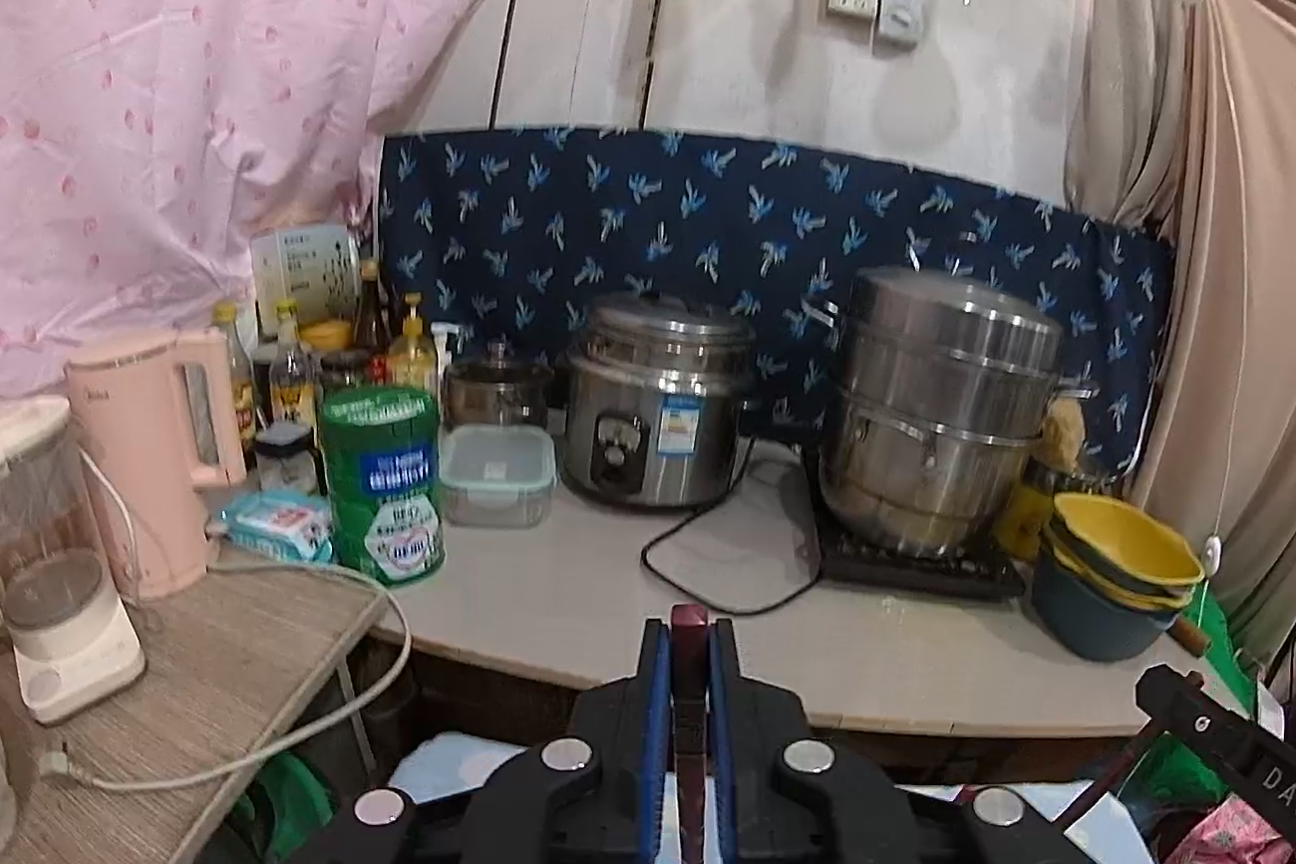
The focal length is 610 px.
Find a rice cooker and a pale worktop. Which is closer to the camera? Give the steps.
Rice cooker: at (654, 408), depth ≈ 73.6 cm
Pale worktop: at (589, 587), depth ≈ 64.8 cm
Compare the depths: 64.8 < 73.6
Answer: pale worktop
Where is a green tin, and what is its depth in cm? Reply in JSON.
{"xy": [385, 482], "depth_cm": 53.1}
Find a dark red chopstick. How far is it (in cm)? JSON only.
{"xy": [691, 726], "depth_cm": 12.0}
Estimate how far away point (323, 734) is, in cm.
56.9
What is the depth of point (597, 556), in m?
0.703
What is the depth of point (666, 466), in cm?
76.9
